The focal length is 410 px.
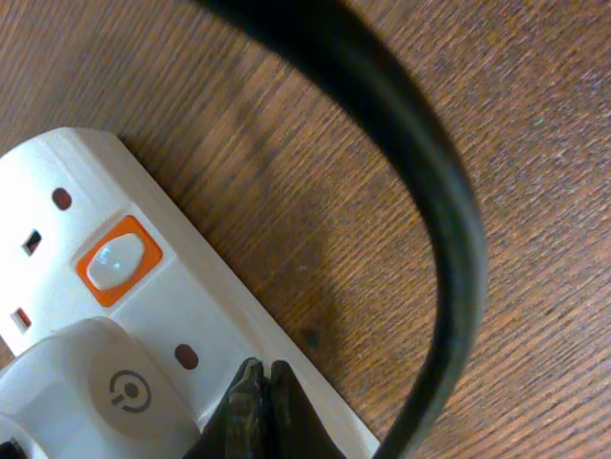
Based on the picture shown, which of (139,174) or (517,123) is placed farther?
(139,174)

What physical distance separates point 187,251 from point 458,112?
0.076 meters

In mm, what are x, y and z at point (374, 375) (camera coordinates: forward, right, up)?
(113, 18, -39)

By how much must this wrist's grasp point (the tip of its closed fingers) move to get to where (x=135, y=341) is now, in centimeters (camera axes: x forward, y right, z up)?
(0.2, -3.3, 0.8)

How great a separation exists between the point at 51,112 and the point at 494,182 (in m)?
0.143

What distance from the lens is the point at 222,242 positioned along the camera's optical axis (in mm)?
123

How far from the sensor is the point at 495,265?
4.01 inches

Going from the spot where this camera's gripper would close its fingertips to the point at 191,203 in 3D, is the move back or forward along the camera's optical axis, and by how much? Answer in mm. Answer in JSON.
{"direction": "forward", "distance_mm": 30}

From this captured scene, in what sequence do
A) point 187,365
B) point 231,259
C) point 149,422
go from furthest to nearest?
point 231,259
point 187,365
point 149,422

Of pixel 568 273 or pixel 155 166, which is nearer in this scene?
pixel 568 273

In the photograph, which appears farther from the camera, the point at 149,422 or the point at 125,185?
the point at 125,185

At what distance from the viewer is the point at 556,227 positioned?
9.7 centimetres

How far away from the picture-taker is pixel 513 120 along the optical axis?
0.097m

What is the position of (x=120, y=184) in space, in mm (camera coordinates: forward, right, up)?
(108, -50, 12)

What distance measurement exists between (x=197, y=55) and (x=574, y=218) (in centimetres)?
10.6

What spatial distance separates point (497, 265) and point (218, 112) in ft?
0.277

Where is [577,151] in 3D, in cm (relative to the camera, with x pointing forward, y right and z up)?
(9.5, 5.9, 1.7)

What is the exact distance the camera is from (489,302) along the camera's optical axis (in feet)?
0.338

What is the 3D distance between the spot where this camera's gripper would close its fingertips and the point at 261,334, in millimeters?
15

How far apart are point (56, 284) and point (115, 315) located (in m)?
0.023

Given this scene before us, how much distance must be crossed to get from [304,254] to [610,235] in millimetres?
69

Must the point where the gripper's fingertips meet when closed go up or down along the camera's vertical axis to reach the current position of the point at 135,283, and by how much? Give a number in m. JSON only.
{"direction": "up", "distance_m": 0.021}

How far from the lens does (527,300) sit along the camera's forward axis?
0.101m

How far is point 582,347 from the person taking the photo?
0.098 meters

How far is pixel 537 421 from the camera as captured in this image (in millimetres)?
103

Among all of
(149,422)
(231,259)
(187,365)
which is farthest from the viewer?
(231,259)

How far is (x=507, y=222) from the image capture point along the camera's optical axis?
10.0 cm
